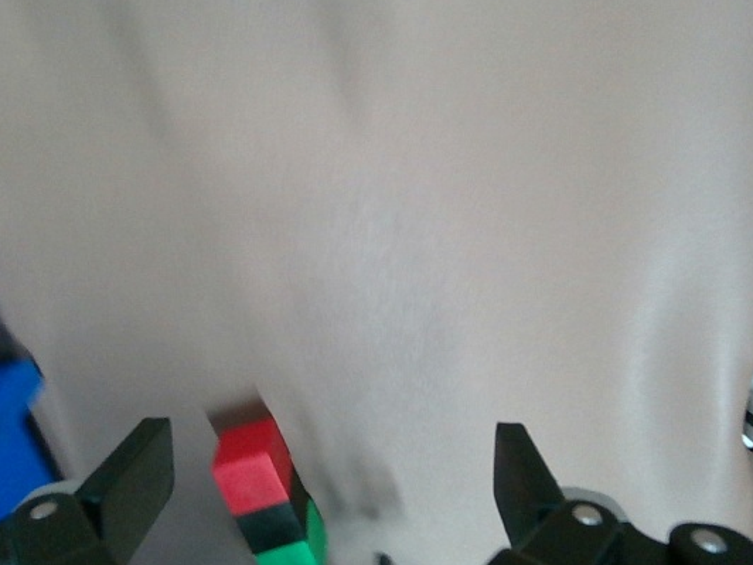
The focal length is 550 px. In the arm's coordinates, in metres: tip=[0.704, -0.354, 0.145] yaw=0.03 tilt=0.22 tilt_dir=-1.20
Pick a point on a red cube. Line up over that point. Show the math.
Red cube: pixel (252, 465)
Where the gripper would land: (327, 276)
Offset right in the image ~ -0.046 m
Offset up in the image ~ -0.097 m
Image right, in the arm's axes = (cos(yaw), sin(yaw)) = (cos(0.03), sin(0.03)) = (1.000, 0.030)
Image up, in the arm's axes = (-sin(yaw), cos(yaw)) = (-0.030, 1.000)
Move = offset right * image right + offset up * image up = -0.046 * (1.000, 0.030) + (-0.097) * (-0.030, 1.000) = (-0.043, -0.098) m
Target = tip + move = (0.704, -0.354) + (-0.043, -0.098) = (0.661, -0.452) m
Distance to move = sqrt((-0.043)**2 + (-0.098)**2) = 0.107 m
Lined up to begin with (within 0.02 m)? 0.107 >= 0.02, so no
